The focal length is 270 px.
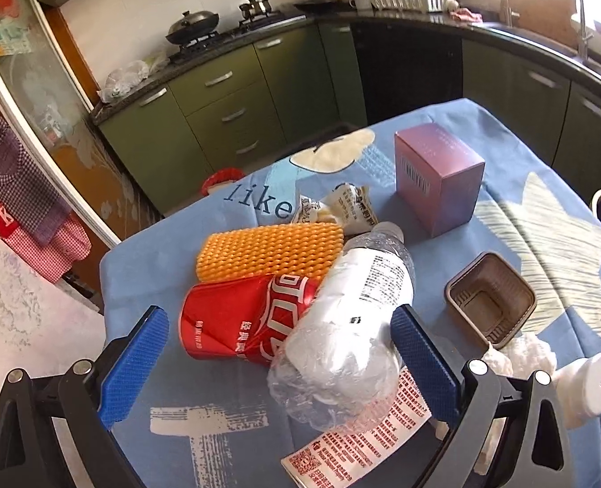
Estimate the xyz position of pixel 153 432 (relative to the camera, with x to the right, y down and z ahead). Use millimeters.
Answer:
(-129, 175, 180)

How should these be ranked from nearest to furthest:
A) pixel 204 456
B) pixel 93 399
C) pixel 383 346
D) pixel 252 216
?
pixel 93 399 < pixel 383 346 < pixel 204 456 < pixel 252 216

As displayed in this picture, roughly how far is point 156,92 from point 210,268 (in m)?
1.200

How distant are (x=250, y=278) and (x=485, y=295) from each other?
203 millimetres

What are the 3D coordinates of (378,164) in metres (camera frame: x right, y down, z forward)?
(0.096, -0.096, 0.314)

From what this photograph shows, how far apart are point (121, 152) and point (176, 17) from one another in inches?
37.42

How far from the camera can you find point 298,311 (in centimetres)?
16.8

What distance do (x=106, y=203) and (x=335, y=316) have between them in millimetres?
1047

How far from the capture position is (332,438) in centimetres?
12.3

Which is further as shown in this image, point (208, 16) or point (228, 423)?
point (208, 16)

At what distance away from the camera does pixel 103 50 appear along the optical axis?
1.009 metres

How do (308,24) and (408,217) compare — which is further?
(308,24)

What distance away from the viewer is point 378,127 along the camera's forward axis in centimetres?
34.3

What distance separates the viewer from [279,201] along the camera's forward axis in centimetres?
30.5

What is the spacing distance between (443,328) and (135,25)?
1.934m

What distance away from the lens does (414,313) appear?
3.92 inches

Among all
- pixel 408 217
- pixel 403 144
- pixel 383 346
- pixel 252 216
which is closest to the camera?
pixel 383 346

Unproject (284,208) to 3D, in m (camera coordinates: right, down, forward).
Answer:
(-0.017, -0.040, 0.303)

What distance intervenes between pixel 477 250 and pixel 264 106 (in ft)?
4.530

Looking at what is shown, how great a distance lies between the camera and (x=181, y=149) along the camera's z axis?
4.130 ft

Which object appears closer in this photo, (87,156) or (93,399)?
(93,399)

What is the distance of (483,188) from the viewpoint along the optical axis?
0.867ft

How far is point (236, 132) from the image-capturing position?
1355 mm
